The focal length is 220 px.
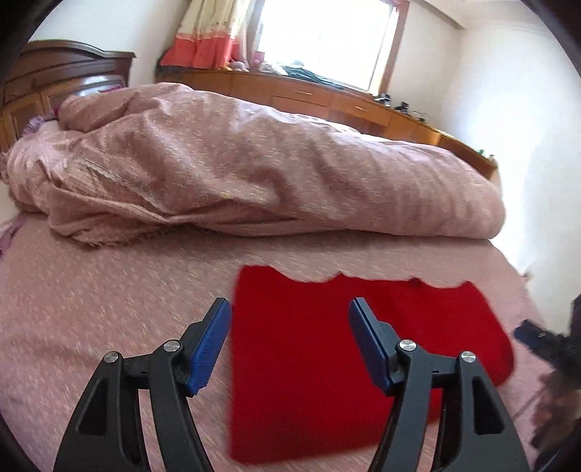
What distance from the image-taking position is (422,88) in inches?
70.07

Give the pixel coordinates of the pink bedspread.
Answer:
(91, 309)

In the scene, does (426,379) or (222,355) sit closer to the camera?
(426,379)

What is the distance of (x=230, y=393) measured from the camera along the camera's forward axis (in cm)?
18.5

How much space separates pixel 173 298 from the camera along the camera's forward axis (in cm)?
25.2

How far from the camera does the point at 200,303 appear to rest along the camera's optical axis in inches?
10.20

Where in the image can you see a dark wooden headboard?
(65, 73)

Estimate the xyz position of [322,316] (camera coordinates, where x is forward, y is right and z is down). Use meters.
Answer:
(0.265, 0.038, 0.089)

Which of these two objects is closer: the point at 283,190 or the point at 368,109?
the point at 283,190

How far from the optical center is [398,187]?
35.7 cm

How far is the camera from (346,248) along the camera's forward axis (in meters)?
0.394

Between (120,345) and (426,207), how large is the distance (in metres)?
0.558

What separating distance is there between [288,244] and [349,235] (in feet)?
0.425

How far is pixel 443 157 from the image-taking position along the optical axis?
1.713 ft

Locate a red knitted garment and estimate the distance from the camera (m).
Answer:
(309, 345), 0.226 m

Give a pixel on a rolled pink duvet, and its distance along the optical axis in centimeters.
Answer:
(254,163), 29.3 centimeters

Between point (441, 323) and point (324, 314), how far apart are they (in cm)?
20.0

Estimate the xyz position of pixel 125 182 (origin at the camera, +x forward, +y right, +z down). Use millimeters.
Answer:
(261, -251, -92)

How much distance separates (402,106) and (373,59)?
0.651 m

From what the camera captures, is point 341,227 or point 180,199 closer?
point 180,199

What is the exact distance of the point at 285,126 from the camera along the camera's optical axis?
305 mm
